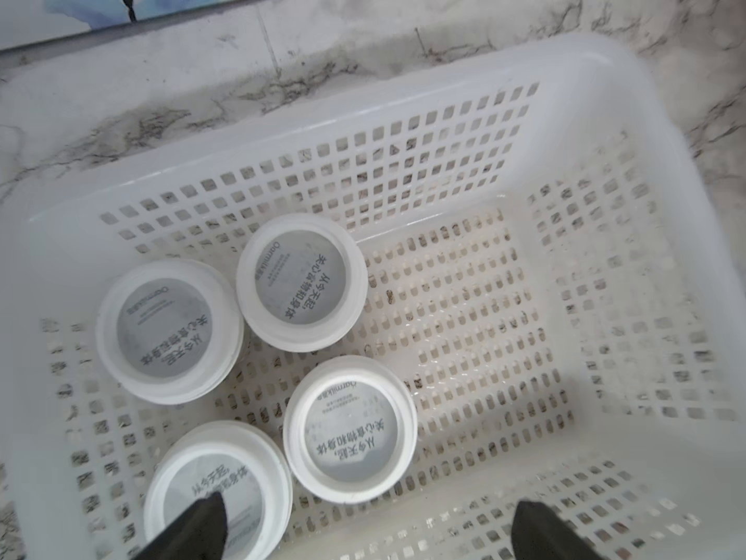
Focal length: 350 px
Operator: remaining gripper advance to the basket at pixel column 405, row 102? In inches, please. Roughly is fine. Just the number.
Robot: 6
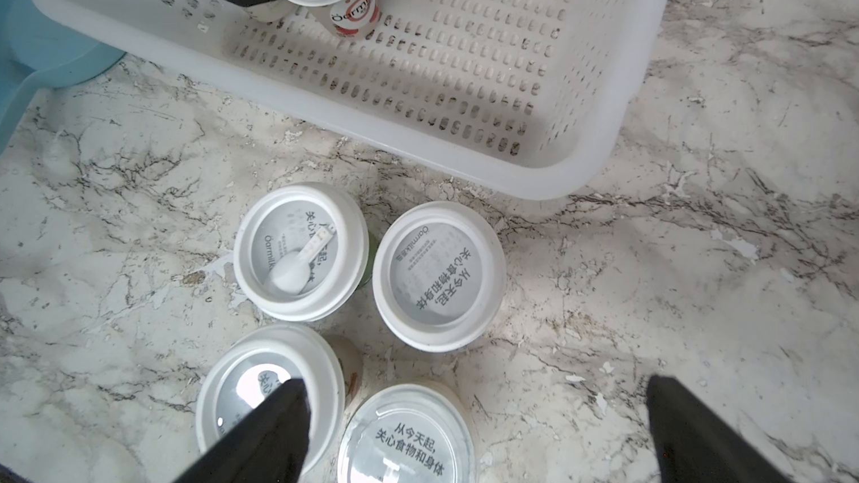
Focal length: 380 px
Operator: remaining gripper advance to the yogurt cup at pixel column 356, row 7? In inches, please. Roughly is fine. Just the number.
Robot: 9
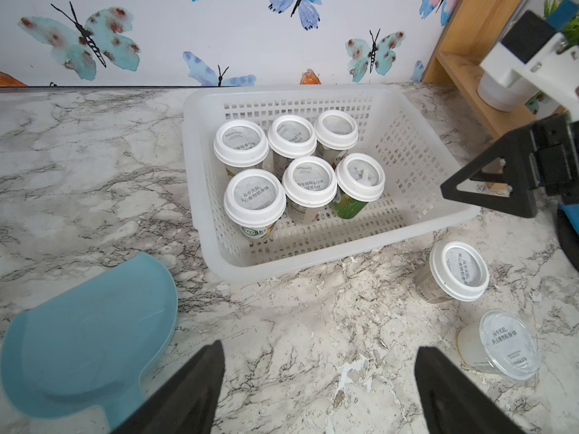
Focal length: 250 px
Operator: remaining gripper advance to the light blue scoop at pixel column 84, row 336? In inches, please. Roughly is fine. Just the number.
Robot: 5
